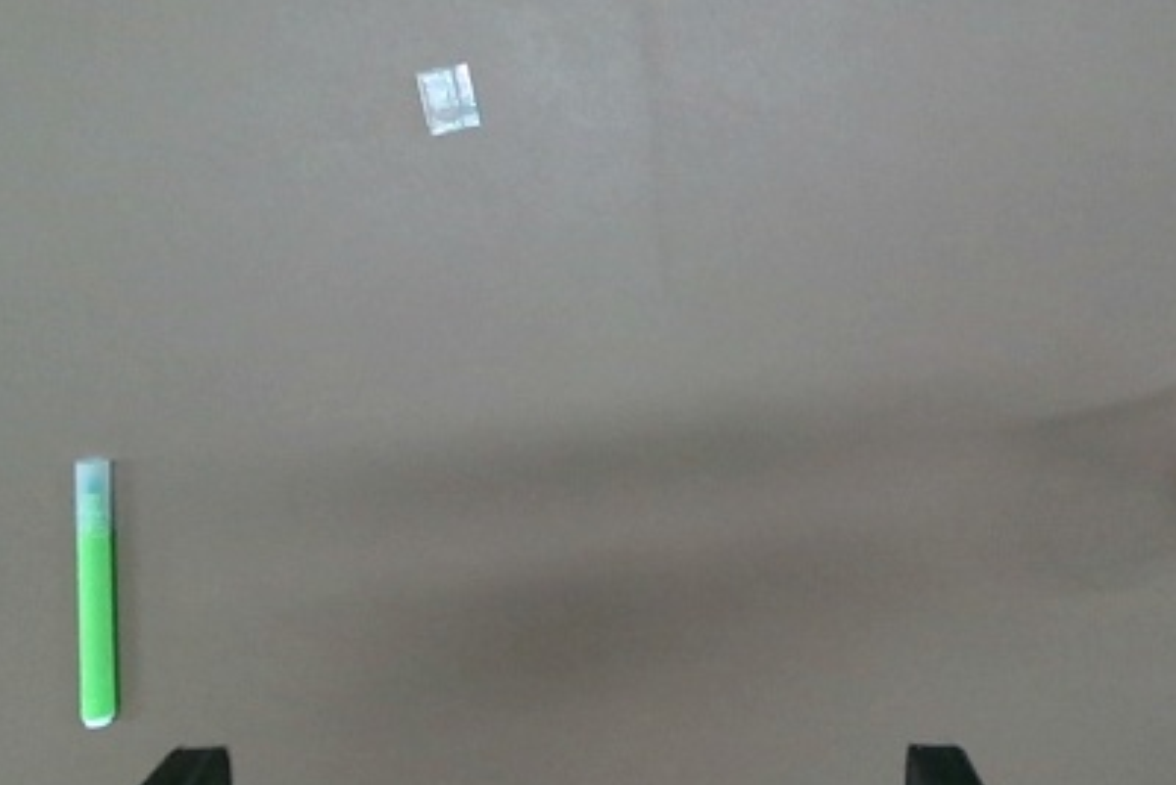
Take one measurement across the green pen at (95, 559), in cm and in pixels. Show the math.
Physical size: about 13.2 cm
Edges: (93, 459), (100, 724)
Size in pixels = sqrt((100 - 93)^2 + (724 - 459)^2) = 265 px
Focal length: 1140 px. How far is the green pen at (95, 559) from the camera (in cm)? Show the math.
Depth = focal length * physical size / size in pixels = 1140 * 13.2 / 265 = 56.8 cm
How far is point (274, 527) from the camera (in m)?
0.558
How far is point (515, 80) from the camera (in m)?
0.539
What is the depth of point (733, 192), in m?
0.547
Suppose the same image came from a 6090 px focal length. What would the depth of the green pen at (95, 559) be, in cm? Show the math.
Depth = focal length * physical size / size in pixels = 6090 * 13.2 / 265 = 303.4 cm
